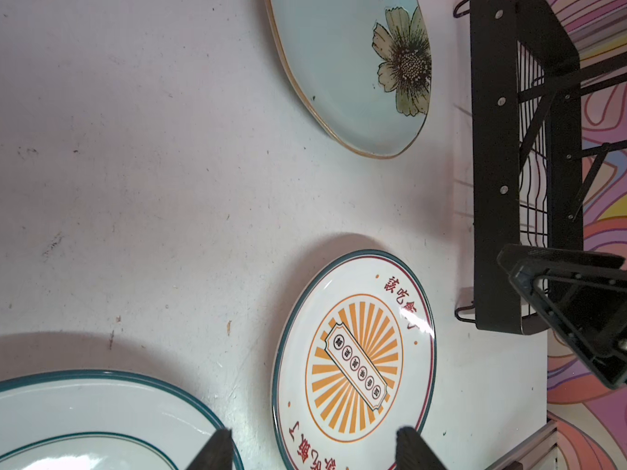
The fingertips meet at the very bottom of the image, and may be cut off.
Vertical gripper aim correction toward the pale green flower plate located at <354, 48> (wrist cam)	Up.
the Chinese-character plate located at <354, 372> fingertip range	19 centimetres.
lateral gap from the gripper to the pale green flower plate located at <354, 48>	Right 4 centimetres.
approach-axis distance from the jaw tips to the pale green flower plate located at <354, 48>	28 centimetres.
